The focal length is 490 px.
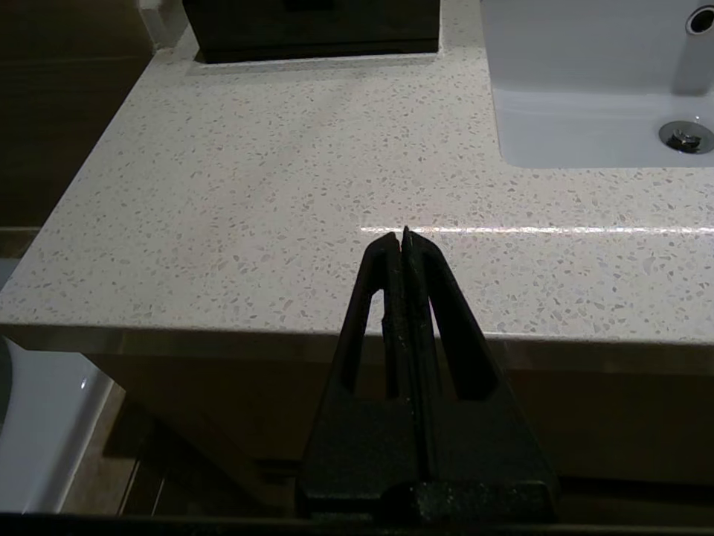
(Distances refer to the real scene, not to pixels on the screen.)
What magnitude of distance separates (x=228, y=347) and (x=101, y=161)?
201 mm

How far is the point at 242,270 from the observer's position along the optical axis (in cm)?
29.5

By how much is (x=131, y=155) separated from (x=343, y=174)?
0.172 m

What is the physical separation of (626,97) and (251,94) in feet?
1.406

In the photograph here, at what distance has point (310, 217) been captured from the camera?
31.6 cm

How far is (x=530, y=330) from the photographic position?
24.9 cm

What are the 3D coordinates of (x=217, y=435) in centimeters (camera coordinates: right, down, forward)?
(-15.1, 18.1, 51.8)

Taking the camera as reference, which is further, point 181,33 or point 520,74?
point 520,74

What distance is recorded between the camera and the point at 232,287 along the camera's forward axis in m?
0.288

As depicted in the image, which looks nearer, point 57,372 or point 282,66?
point 282,66

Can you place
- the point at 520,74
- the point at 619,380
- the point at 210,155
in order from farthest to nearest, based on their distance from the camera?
the point at 520,74
the point at 210,155
the point at 619,380

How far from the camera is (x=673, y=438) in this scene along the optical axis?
395 millimetres

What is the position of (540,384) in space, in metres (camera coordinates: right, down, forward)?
(0.123, 0.078, 0.322)

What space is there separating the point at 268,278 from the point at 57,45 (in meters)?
0.362

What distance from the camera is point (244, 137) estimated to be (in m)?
0.376

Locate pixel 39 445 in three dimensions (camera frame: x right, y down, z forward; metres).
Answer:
(-0.316, 0.176, 0.477)

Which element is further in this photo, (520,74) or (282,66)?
(520,74)

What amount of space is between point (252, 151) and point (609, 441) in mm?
385

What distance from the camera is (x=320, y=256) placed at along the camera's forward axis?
0.295 meters

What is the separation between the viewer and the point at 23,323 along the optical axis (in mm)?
291

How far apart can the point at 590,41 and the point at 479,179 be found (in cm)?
31.5

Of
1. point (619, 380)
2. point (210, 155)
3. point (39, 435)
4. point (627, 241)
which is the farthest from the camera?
point (39, 435)

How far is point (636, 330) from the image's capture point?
0.795ft
